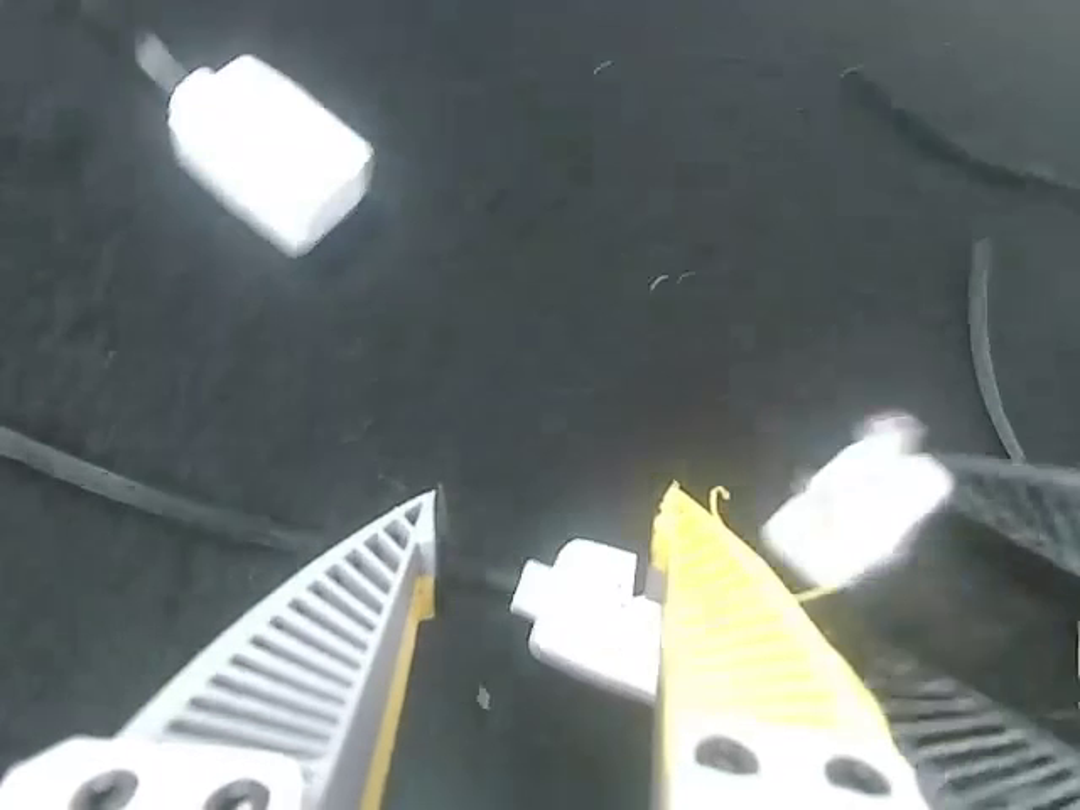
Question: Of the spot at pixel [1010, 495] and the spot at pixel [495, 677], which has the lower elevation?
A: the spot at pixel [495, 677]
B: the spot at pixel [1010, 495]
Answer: A

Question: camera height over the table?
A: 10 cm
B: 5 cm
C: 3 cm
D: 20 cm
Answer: D

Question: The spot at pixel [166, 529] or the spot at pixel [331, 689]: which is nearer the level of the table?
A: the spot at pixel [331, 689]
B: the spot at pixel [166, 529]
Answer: B

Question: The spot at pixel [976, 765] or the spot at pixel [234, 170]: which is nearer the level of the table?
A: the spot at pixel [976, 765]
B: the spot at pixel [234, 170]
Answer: B

